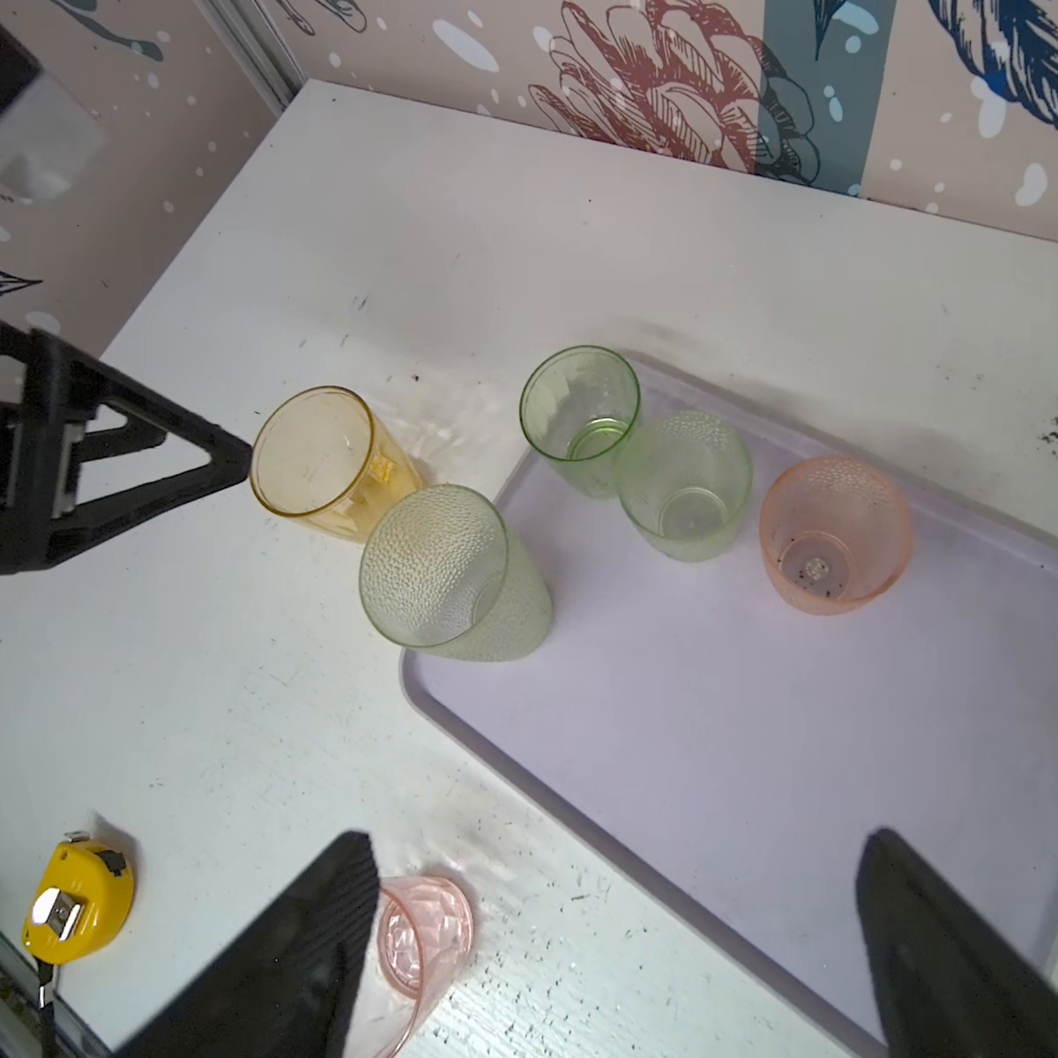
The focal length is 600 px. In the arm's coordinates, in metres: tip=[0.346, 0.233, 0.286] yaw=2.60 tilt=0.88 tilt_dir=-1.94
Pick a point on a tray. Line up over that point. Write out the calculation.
Tray: at (723, 729)
Spot straight below the gripper: (709, 805)
Gap right in the picture ≈ 0.011 m
Gap up in the picture ≈ 0.038 m
Picture right, in the arm's axes = (cos(yaw), sin(yaw)) = (cos(2.60), sin(2.60)) = (-0.857, 0.516)
Picture up, in the arm's axes = (-sin(yaw), cos(yaw)) = (-0.516, -0.857)
Move = gap right × picture right + gap up × picture up = 0.011 × (-0.857, 0.516) + 0.038 × (-0.516, -0.857) = (-0.029, -0.027) m
New position = tip + move = (0.346, 0.233) + (-0.029, -0.027) = (0.317, 0.206) m
Length of the move = √((-0.029)² + (-0.027)²) = 0.040 m
Lined up before the move (within 0.02 m)? 0.040 ≥ 0.02, so no
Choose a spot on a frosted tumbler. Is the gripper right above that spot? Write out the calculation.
Frosted tumbler: at (453, 585)
Spot straight below the gripper: (709, 805)
Gap right in the picture ≈ -0.112 m
Gap up in the picture ≈ 0.095 m
Picture right, in the arm's axes = (cos(yaw), sin(yaw)) = (cos(2.60), sin(2.60)) = (-0.857, 0.516)
Picture up, in the arm's axes = (-sin(yaw), cos(yaw)) = (-0.516, -0.857)
Move = gap right × picture right + gap up × picture up = -0.112 × (-0.857, 0.516) + 0.095 × (-0.516, -0.857) = (0.047, -0.139) m
New position = tip + move = (0.346, 0.233) + (0.047, -0.139) = (0.393, 0.094) m
Length of the move = √(0.047² + (-0.139)²) = 0.147 m
Lined up (within 0.02 m)? 0.147 ≥ 0.02, so no
